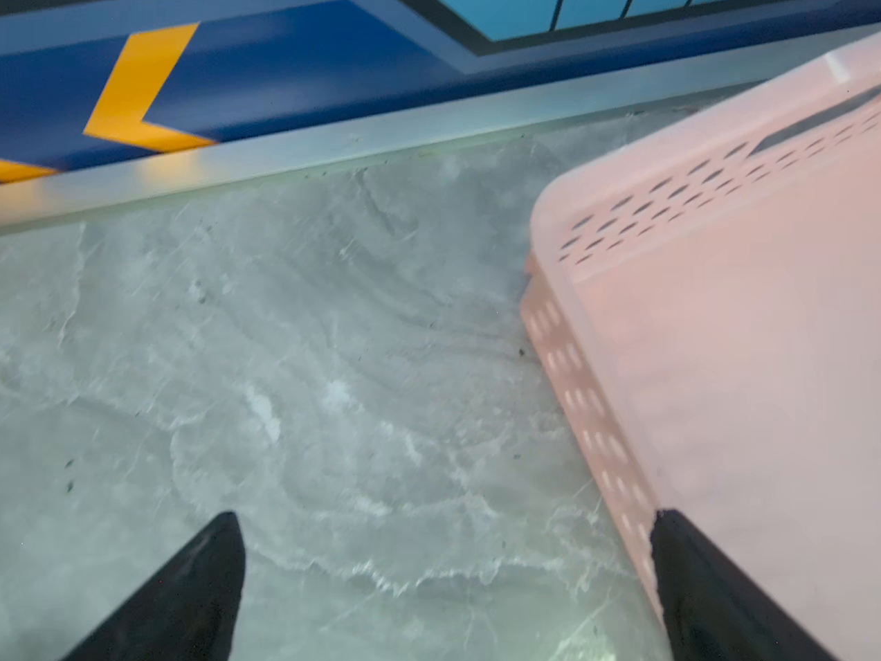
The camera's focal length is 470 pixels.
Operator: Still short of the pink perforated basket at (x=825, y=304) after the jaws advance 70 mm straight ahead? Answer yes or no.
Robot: Yes.
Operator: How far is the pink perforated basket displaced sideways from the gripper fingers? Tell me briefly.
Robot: 169 mm right, approximately.
